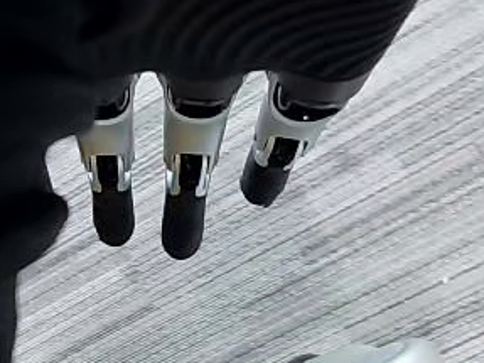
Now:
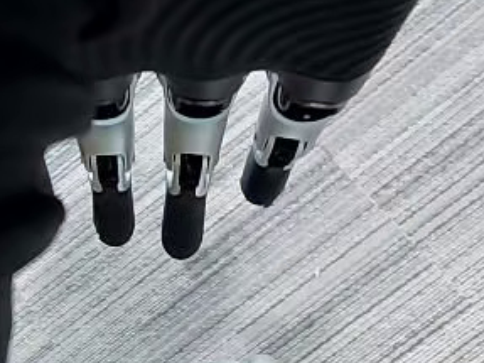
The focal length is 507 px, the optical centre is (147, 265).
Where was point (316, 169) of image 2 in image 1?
[463, 169]
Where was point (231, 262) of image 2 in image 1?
[351, 254]
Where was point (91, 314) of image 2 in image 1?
[196, 284]
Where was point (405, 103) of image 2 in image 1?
out of view
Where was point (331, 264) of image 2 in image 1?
[462, 273]
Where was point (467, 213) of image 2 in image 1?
out of view
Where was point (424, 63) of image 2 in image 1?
out of view
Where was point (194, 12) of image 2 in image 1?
on the gripper
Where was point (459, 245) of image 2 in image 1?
out of view
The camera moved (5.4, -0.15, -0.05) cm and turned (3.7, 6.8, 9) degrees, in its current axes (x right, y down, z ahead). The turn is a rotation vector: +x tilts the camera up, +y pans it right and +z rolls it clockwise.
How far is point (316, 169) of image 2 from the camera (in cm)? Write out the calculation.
Same point in image 1: (463, 169)
Lens distortion: small
Corrected for the turn = (463, 169) rotated by (-3.7, -6.8, -9) degrees = (367, 167)
Parallax in x = 367 − 316 = 51 px
Pixels from centre = 367 − 147 = 220 px
Depth = (focal length × move right − pixels from centre × move ahead) ÷ parallax = (507 × 5.4 − 220 × (-0.05)) ÷ 51 = (2737.8 − (-11)) ÷ 51 = 2748.8 ÷ 51 = 53.9 cm
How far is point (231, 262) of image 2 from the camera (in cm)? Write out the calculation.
Same point in image 1: (351, 254)
Lens distortion: small
Corrected for the turn = (351, 254) rotated by (-3.7, -6.8, -9) degrees = (282, 261)
Parallax in x = 282 − 231 = 51 px
Pixels from centre = 282 − 147 = 135 px
Depth = (focal length × move right − pixels from centre × move ahead) ÷ parallax = (507 × 5.4 − 135 × (-0.05)) ÷ 51 = (2737.8 − (-6.75)) ÷ 51 = 2744.55 ÷ 51 = 53.8 cm
